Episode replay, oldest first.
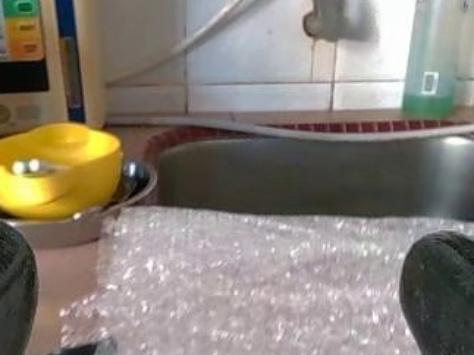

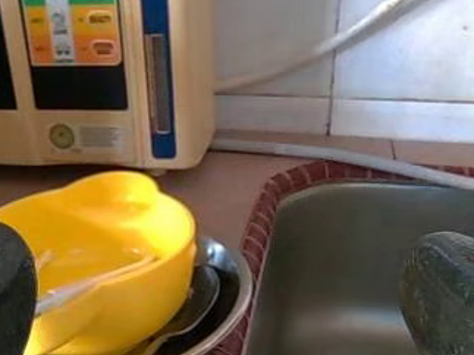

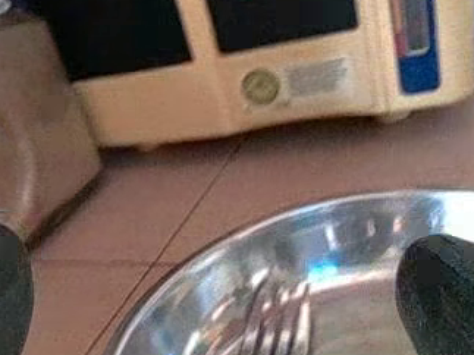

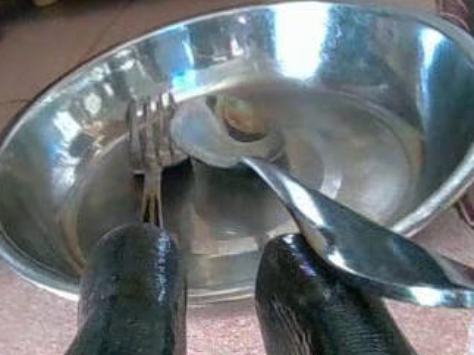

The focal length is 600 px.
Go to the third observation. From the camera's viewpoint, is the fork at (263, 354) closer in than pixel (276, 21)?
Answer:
Yes
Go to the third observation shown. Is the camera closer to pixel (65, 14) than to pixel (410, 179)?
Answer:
No
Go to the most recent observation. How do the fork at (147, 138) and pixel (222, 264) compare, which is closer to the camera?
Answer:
Pixel (222, 264)
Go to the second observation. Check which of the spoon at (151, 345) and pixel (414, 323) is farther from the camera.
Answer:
The spoon at (151, 345)
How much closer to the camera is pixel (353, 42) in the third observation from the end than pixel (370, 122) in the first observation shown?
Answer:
20.9 centimetres
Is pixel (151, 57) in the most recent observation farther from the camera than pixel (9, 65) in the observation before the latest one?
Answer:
No
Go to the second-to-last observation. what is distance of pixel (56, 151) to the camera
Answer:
~32.3 centimetres
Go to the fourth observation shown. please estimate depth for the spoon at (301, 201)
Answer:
~10.0 centimetres
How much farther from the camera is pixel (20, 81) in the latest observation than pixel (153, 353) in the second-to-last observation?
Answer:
13.8 centimetres
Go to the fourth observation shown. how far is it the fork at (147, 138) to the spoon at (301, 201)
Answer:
~13.2 centimetres
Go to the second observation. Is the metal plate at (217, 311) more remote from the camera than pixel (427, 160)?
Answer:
No
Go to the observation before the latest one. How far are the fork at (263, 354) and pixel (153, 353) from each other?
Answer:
~3.7 centimetres
